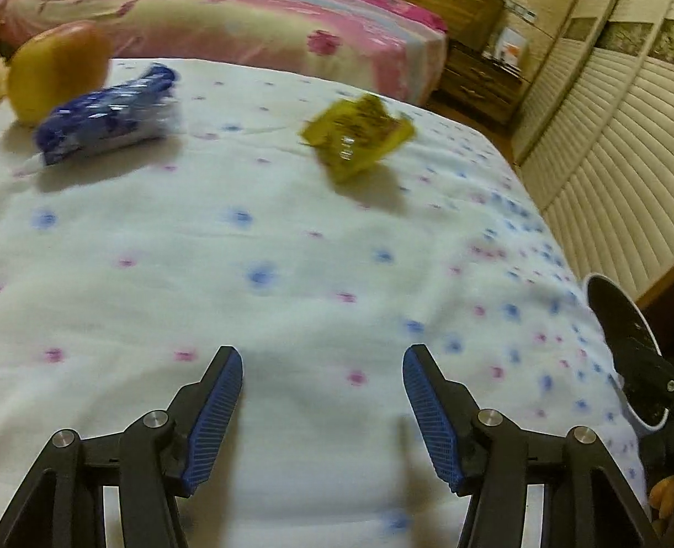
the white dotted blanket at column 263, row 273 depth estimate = 17 centimeters
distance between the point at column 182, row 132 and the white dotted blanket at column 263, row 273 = 14 centimeters
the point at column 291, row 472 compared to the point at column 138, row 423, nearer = the point at column 138, row 423
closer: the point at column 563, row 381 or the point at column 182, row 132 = the point at column 563, row 381
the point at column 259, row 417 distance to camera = 13 centimeters
